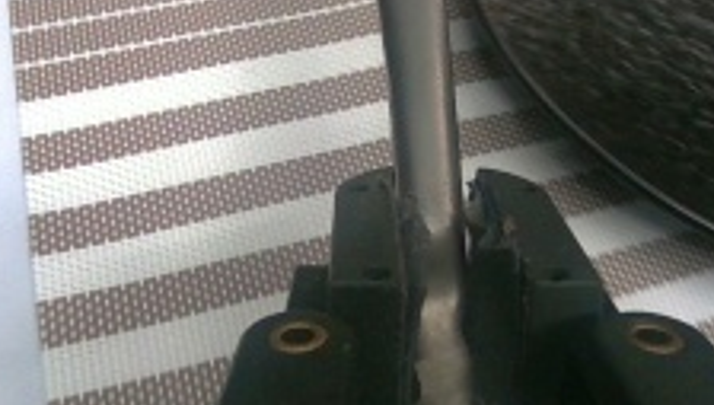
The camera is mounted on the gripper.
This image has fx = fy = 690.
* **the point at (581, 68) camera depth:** 174 mm.
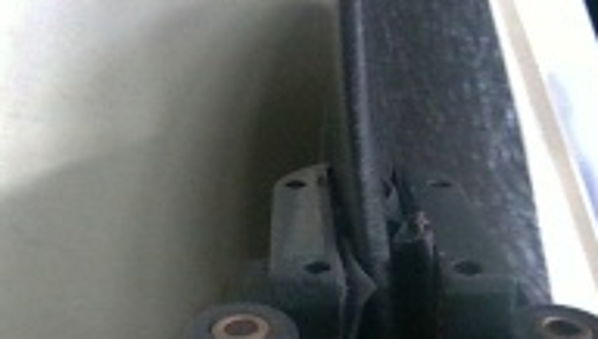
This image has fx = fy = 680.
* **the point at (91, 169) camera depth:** 121 mm.
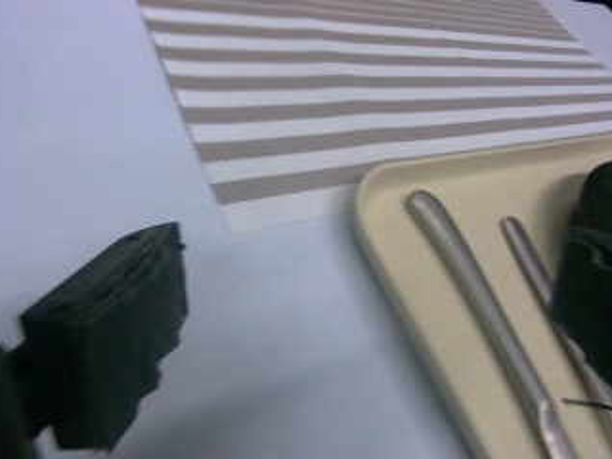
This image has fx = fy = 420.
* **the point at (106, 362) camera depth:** 67 mm.
